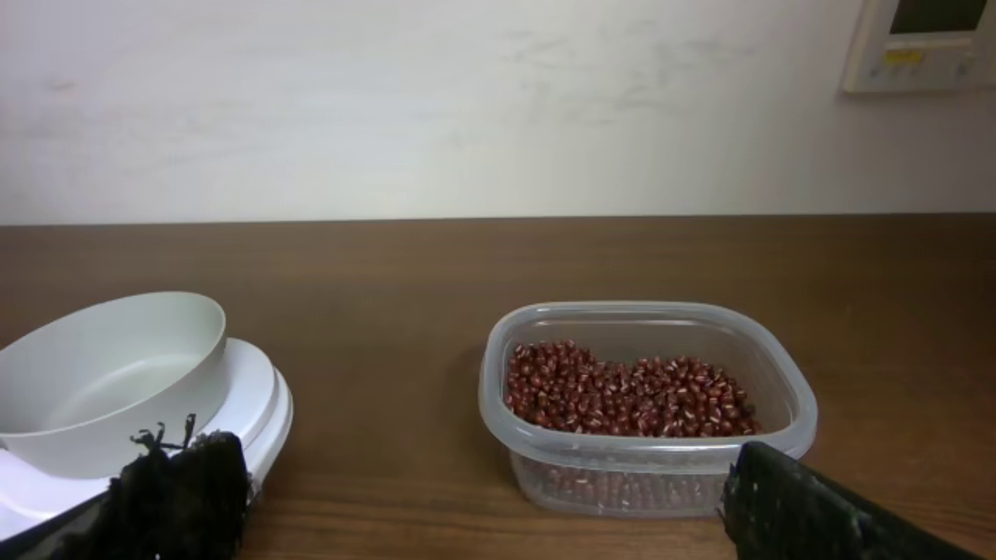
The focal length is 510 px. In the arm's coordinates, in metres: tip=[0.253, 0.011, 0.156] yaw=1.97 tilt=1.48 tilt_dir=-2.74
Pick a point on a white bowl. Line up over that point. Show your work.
White bowl: pixel (112, 372)
Spot straight below the gripper: below the image
Error right in the image ≈ -0.248 m
Error up in the image ≈ 0.181 m
Image right, in the arm's axes = (cos(yaw), sin(yaw)) = (cos(1.97), sin(1.97)) = (-0.389, 0.921)
Image up, in the arm's axes = (-sin(yaw), cos(yaw)) = (-0.921, -0.389)
Move = error right * image right + error up * image up = -0.248 * (-0.389, 0.921) + 0.181 * (-0.921, -0.389) = (-0.070, -0.299) m
Target = tip + move = (0.253, 0.011) + (-0.070, -0.299) = (0.183, -0.288) m
Distance to move = sqrt((-0.070)^2 + (-0.299)^2) = 0.307 m
Already lined up (within 0.02 m)? 0.307 >= 0.02, so no
